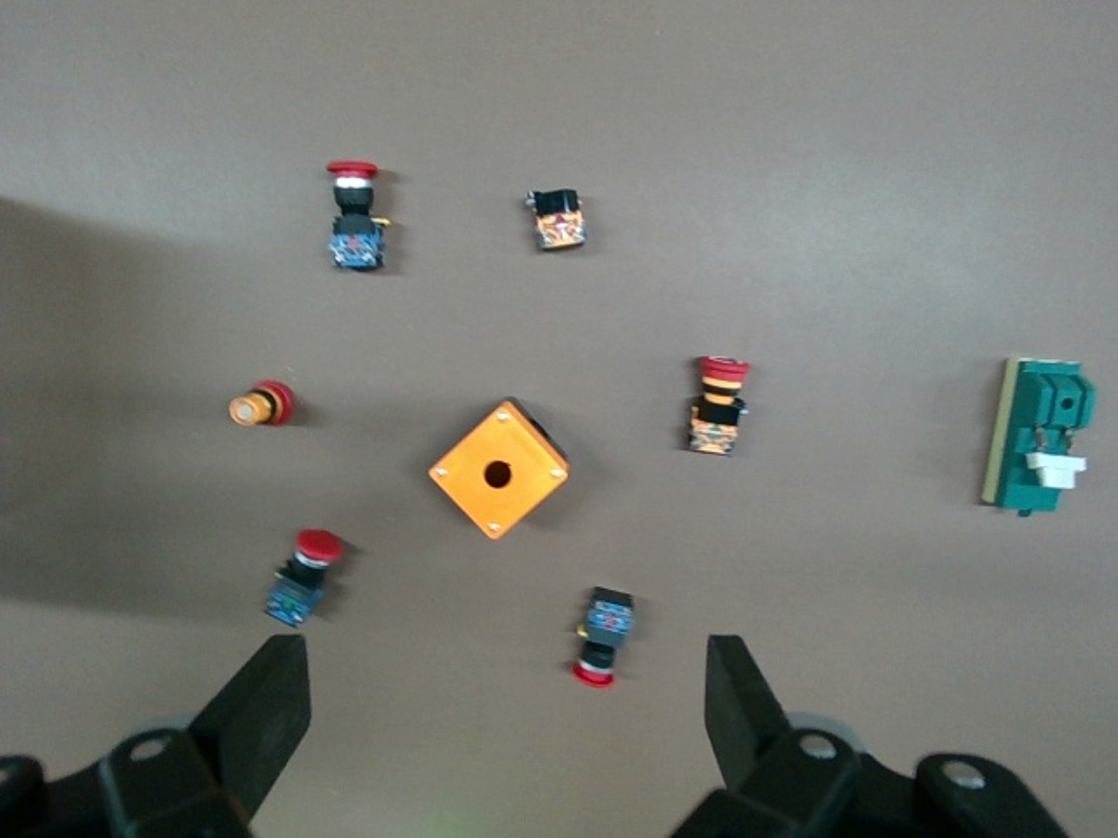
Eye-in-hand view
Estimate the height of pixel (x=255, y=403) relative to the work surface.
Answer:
42 millimetres
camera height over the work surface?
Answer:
552 millimetres
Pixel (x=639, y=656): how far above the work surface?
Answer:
0 millimetres
